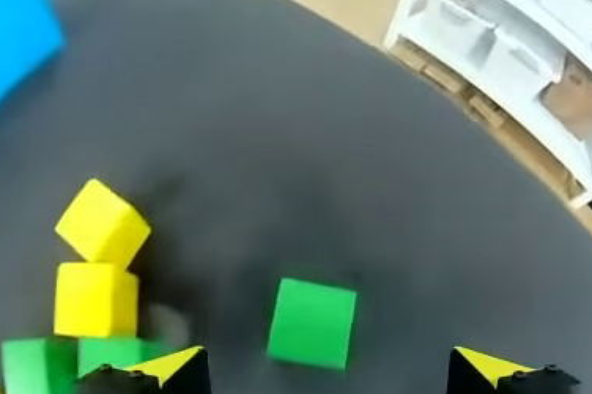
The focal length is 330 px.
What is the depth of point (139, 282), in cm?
13.5
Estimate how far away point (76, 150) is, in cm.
15.0
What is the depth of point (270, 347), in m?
0.11
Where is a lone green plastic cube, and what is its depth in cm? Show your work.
Pixel: (312, 325)
Edge pixels: (305, 364), (319, 285)
Apparent size = √((319 − 305)² + (364 − 285)²) = 80 px
Real size ≈ 2.9 cm
Distance = focal length × real size / apparent size = 330 × 2.9 / 80 = 12.0 cm
